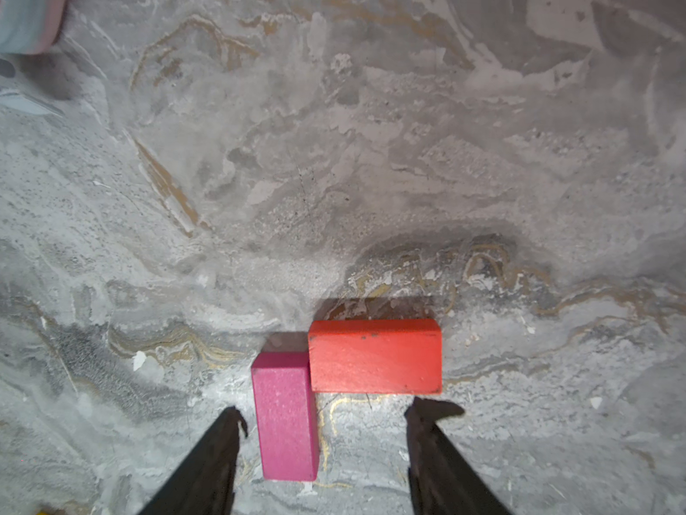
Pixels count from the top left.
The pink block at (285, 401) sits 0.053 metres from the gripper's fingertips.
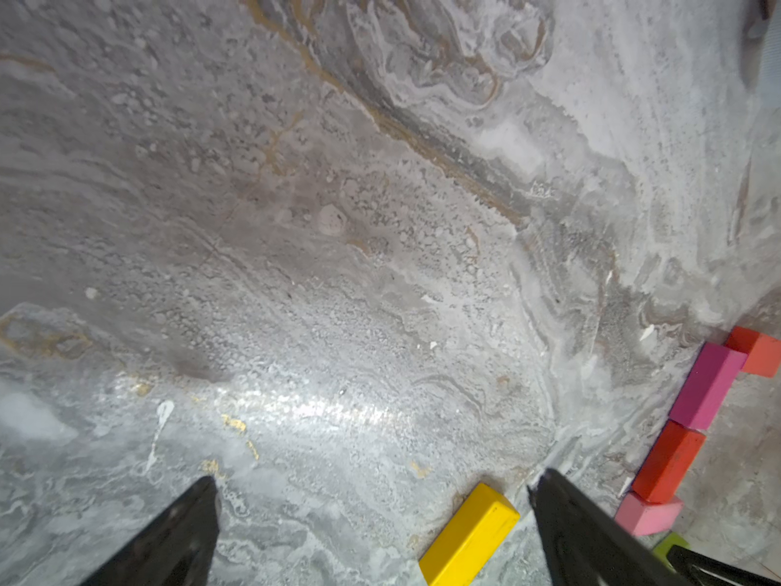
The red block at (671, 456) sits 0.274 metres from the gripper's fingertips.
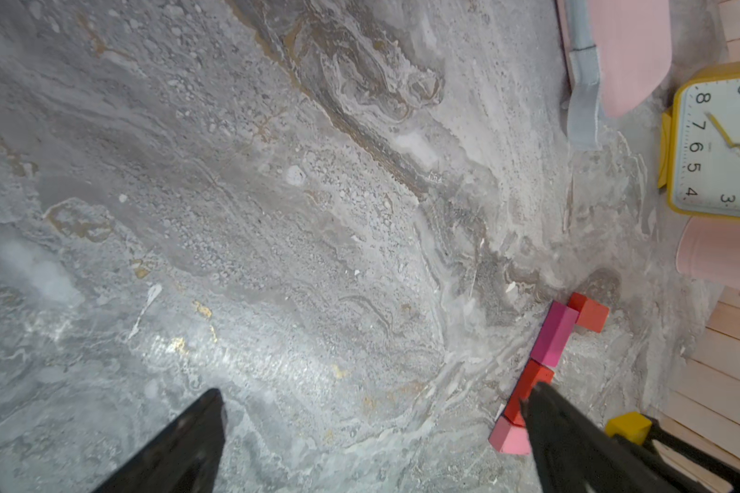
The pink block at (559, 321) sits 0.282 metres from the gripper's fingertips.
